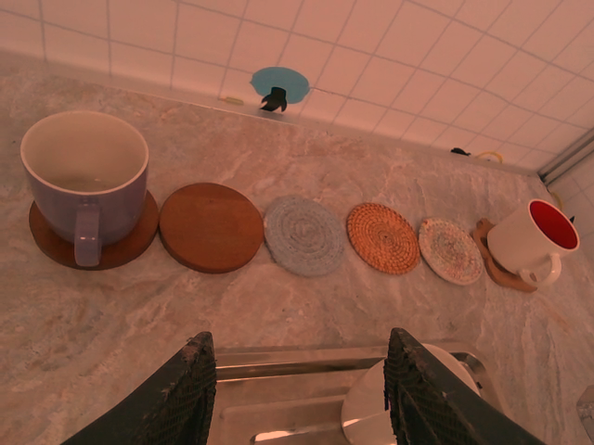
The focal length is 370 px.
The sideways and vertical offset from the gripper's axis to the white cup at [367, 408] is 56 mm to the right and 196 mm down.
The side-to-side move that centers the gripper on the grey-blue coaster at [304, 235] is 8 mm to the right.
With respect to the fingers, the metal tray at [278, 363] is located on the left.
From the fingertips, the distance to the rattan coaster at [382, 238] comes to 392 mm.
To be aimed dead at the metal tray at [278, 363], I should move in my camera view down.
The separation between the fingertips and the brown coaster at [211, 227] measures 300 mm.
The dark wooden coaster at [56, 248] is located 304 mm from the end effector's fingertips.
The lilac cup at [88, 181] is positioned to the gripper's left.
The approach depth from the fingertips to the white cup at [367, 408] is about 123 mm.
